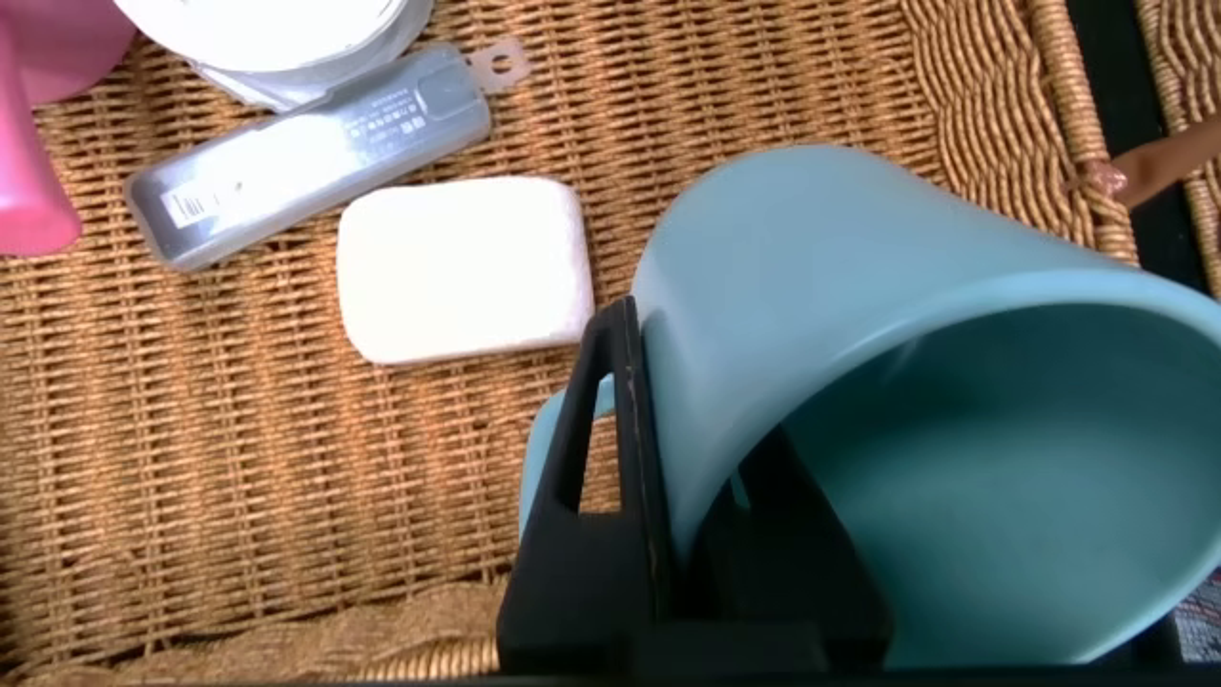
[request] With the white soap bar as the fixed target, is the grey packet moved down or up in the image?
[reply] down
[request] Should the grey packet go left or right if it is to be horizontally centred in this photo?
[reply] right
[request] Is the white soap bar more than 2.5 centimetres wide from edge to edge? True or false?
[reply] true
